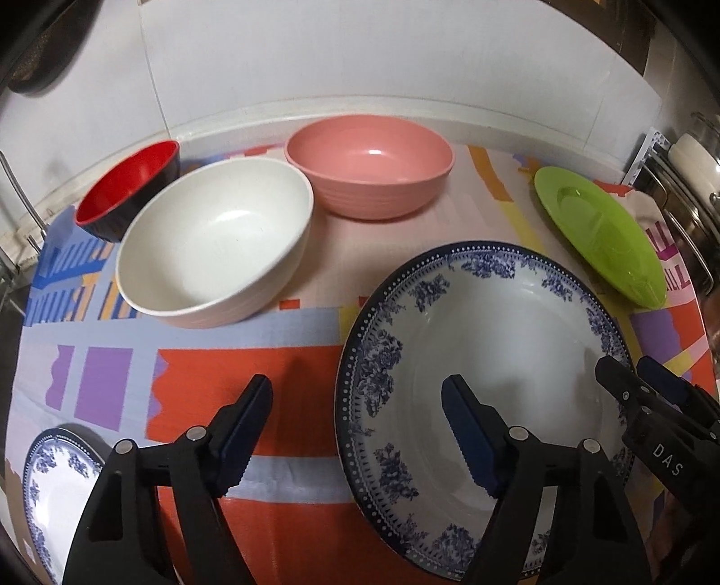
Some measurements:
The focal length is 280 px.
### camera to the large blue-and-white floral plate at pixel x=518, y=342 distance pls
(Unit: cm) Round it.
15 cm

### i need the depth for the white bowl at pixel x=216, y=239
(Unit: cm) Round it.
18 cm

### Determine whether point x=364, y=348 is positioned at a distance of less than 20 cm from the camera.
Yes

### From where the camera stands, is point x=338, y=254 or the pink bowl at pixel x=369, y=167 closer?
Point x=338, y=254

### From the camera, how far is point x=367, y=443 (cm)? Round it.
11 cm

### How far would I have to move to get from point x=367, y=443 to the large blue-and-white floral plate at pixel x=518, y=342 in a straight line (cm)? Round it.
11 cm

